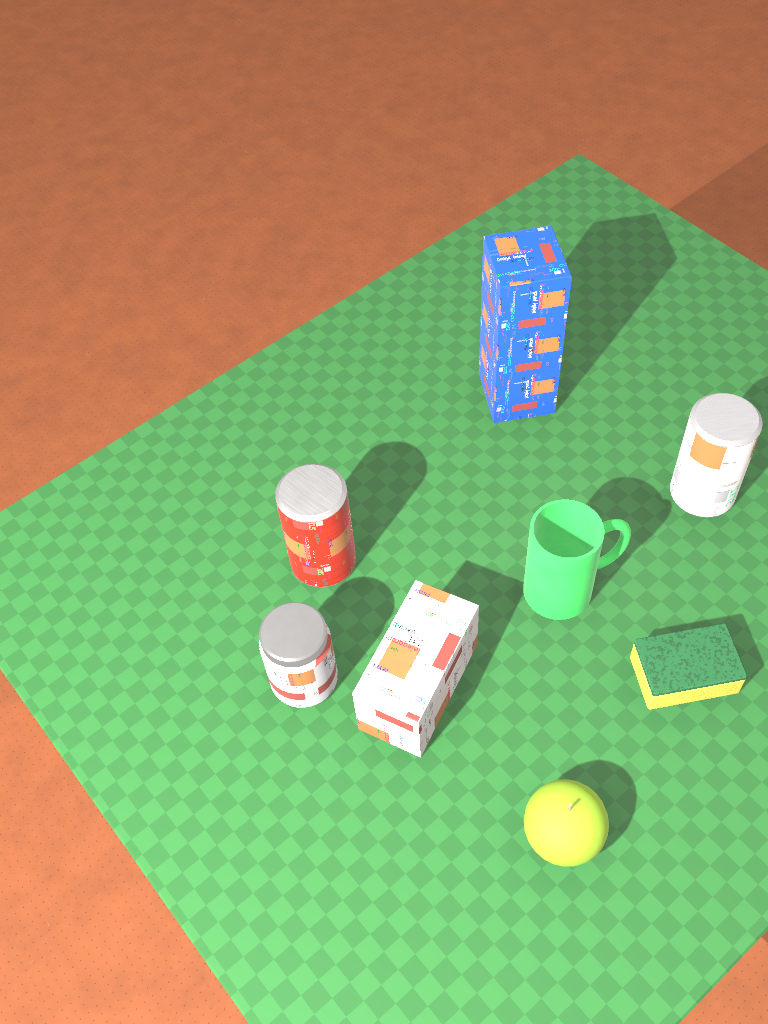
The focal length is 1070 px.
Operator: how far is the jar at pixel x=298, y=654 from pixel x=651, y=456 in real life
Robot: ~45.6 centimeters.
Operator: Given pixel x=60, y=854 and the jar at pixel x=298, y=654, return the one closer to the camera.
Robot: The jar at pixel x=298, y=654.
Operator: Straight-line distance, the box at pixel x=522, y=322 to the can at pixel x=715, y=454?
Robot: ~22.4 centimeters.
